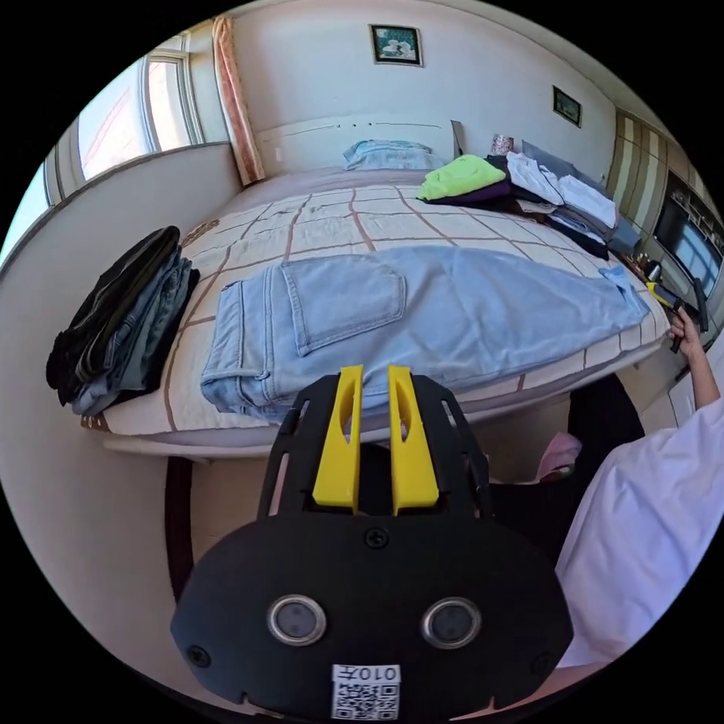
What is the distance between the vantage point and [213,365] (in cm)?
27.5

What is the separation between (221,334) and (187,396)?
0.415 ft

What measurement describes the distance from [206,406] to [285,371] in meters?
0.17

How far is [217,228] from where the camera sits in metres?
0.81

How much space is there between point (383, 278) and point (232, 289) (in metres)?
0.27

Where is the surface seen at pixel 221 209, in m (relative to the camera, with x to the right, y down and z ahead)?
(-1.019, -1.117, 1.163)

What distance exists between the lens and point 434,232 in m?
0.54

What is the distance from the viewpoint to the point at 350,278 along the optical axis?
34.5 centimetres

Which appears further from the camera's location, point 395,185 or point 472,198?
point 395,185

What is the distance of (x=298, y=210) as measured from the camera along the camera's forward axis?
751 millimetres

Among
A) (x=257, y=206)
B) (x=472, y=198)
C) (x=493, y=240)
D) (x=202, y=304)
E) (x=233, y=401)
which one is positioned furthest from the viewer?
(x=257, y=206)

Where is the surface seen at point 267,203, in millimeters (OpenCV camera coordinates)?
(-521, -871, 953)

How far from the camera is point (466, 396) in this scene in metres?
0.32

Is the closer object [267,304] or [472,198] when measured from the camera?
[267,304]

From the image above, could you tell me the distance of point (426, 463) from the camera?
0.07m

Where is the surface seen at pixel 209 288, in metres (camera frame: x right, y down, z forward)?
(-0.386, -0.190, 0.457)

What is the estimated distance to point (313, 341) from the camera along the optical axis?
284mm

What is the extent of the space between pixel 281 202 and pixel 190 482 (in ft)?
5.12

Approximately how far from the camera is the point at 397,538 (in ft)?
0.14

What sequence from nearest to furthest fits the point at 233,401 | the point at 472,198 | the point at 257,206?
the point at 233,401 < the point at 472,198 < the point at 257,206

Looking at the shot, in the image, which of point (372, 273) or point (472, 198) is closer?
point (372, 273)

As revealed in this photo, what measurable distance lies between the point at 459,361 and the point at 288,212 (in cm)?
89.9

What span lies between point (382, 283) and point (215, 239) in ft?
2.73
